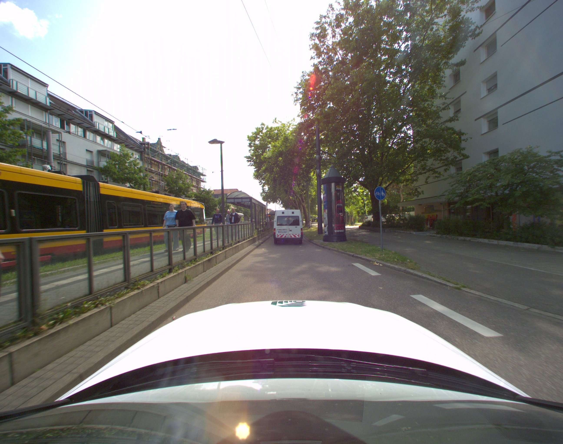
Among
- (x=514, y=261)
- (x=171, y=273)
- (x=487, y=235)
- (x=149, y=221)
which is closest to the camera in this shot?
(x=171, y=273)

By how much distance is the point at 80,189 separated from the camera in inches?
334

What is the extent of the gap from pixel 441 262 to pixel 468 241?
586 cm

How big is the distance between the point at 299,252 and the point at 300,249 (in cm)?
112

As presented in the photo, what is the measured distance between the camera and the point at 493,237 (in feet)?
32.8

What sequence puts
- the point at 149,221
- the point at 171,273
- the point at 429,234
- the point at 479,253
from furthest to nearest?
the point at 429,234, the point at 149,221, the point at 479,253, the point at 171,273

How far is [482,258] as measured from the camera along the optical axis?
699 cm

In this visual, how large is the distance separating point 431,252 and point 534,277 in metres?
3.79

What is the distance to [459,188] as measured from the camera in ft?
35.9

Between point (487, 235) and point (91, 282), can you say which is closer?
point (91, 282)

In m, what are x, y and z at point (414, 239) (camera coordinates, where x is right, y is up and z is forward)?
(7.78, -1.13, 12.69)

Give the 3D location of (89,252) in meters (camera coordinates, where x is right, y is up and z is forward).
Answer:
(-2.54, -0.41, 2.73)

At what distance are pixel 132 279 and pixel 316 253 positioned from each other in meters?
7.61

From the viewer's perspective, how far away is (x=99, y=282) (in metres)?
2.87

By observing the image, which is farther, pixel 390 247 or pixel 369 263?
pixel 390 247

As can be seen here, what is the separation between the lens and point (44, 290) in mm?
2163

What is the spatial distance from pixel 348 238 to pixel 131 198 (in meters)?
13.8

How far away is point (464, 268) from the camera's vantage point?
5915 mm

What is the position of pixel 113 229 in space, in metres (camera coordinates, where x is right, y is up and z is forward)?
(-8.12, -0.38, 9.94)

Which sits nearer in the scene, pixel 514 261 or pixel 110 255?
pixel 514 261

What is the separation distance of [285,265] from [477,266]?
5.69 meters

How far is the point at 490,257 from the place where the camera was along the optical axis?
22.9 feet

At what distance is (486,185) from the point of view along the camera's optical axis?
8.94 meters
